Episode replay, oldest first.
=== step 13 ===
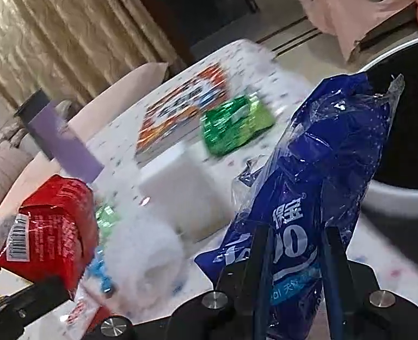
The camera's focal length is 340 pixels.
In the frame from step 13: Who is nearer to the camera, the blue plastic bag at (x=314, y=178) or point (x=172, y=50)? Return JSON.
{"answer": "blue plastic bag at (x=314, y=178)"}
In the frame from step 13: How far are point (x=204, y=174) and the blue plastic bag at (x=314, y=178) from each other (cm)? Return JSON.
{"answer_cm": 15.8}
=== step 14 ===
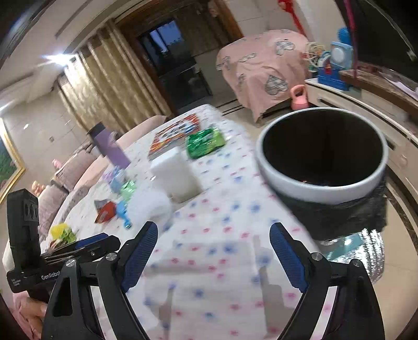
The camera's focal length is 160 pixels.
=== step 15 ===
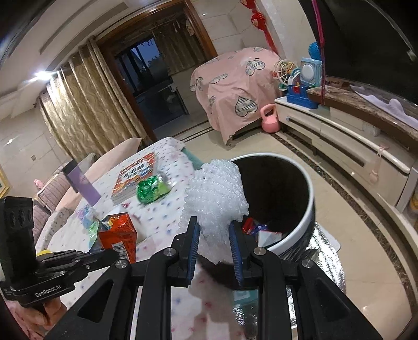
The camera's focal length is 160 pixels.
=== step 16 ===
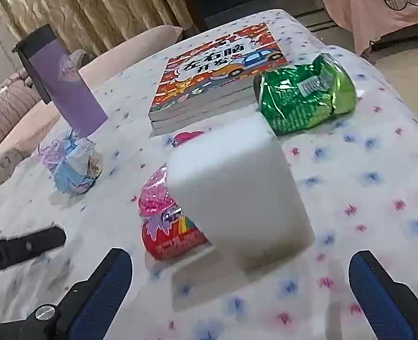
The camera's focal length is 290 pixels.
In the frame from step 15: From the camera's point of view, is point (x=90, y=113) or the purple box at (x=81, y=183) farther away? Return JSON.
{"answer": "point (x=90, y=113)"}
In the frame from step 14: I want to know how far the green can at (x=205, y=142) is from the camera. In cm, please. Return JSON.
{"answer_cm": 31.7}
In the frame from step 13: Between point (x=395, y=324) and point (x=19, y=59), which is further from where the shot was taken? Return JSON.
{"answer": "point (x=19, y=59)"}
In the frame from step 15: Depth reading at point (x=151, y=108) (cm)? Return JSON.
{"answer_cm": 322.9}
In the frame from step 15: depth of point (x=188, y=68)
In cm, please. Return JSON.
{"answer_cm": 283.6}
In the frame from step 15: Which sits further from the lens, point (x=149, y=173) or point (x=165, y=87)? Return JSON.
{"answer": "point (x=165, y=87)"}
